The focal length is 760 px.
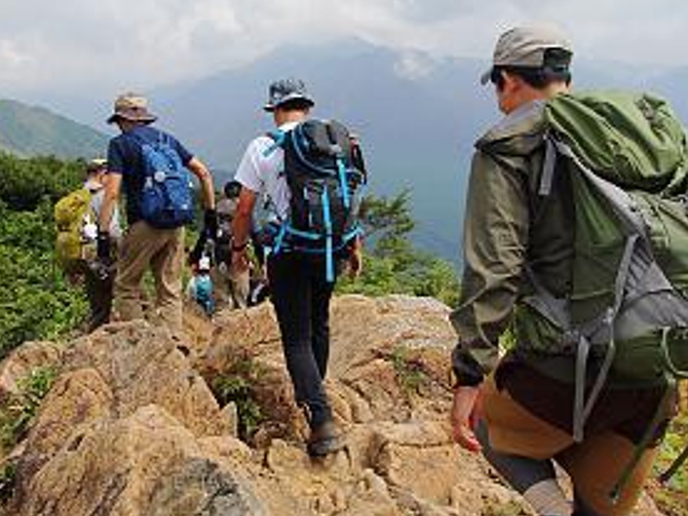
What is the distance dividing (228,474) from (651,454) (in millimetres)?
1912

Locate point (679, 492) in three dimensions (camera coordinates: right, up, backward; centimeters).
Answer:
(250, -175, -615)

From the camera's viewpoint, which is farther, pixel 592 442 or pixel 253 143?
pixel 253 143

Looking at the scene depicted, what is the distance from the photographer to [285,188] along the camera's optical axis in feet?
16.7

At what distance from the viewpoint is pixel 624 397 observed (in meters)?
2.96

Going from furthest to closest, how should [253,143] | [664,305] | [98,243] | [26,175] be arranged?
[26,175], [98,243], [253,143], [664,305]

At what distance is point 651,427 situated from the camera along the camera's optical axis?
293cm

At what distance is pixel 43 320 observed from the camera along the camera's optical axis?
9.11 meters

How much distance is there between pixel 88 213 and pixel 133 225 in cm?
133

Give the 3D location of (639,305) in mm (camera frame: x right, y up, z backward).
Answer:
(978, -151, -2673)

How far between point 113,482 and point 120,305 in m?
3.72

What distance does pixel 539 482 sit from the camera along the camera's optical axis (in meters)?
3.22

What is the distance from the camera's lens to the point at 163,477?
3.89 m

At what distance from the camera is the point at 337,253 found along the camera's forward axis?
207 inches

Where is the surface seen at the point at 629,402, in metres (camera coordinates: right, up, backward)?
(1.04, -0.53, -2.97)

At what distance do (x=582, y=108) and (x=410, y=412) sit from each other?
4487 mm

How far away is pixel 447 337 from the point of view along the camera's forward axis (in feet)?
25.8

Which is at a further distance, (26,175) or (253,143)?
(26,175)

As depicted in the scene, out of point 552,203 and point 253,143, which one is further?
point 253,143

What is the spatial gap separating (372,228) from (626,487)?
19.9 m

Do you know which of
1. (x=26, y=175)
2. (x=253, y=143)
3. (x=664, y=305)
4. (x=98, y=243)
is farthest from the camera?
(x=26, y=175)

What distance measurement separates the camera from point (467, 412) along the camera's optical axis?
3.07 metres

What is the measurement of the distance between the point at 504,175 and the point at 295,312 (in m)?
2.76
